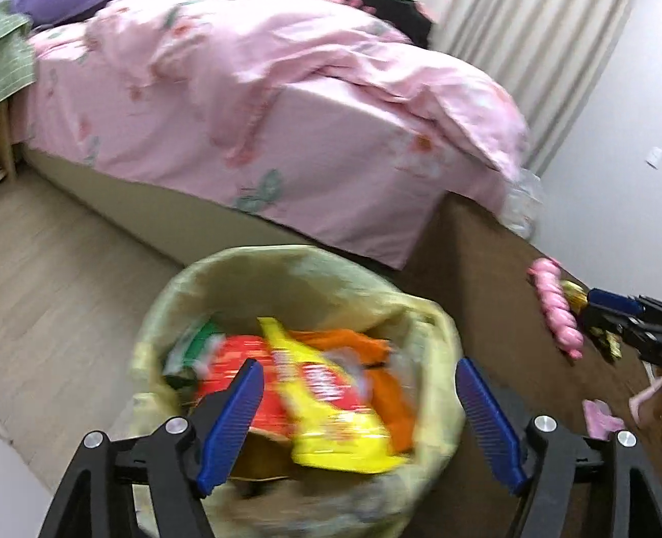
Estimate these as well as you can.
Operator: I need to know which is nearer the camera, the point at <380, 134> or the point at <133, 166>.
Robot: The point at <380, 134>
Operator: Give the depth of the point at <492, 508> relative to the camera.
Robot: 12.7 cm
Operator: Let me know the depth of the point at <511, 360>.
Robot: 22.4 cm
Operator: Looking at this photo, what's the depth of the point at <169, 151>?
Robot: 57.4 cm
